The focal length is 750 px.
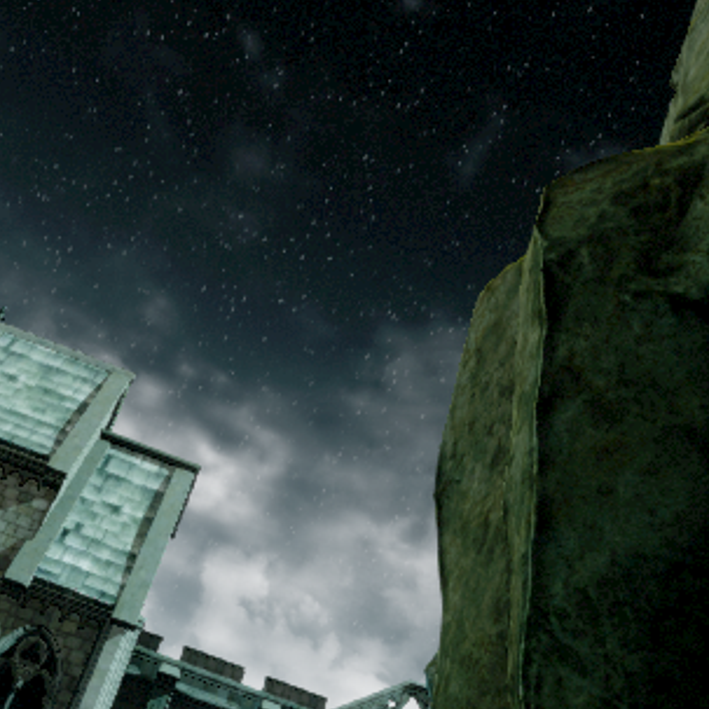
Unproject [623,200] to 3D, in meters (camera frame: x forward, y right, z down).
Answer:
(4.41, 1.48, -0.87)

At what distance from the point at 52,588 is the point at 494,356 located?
17363mm

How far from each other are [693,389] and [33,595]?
19910 millimetres

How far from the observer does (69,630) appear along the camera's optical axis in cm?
1938

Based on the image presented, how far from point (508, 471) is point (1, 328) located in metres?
25.3

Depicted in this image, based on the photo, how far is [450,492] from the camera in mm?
6172

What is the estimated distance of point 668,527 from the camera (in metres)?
3.33

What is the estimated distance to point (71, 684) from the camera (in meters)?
18.7

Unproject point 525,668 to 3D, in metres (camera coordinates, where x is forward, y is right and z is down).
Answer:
(3.23, 0.69, 1.31)

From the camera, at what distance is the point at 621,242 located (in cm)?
427

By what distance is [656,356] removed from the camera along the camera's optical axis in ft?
12.6

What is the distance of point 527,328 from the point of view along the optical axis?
15.0ft

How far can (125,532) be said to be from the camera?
22.2 metres

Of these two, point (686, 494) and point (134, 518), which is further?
point (134, 518)

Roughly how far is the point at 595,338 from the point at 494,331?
242 centimetres

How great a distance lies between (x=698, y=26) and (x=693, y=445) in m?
4.00

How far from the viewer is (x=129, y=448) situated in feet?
82.3

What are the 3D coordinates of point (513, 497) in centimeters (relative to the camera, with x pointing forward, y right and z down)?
(405, 80, 75)

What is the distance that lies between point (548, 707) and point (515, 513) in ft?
3.50
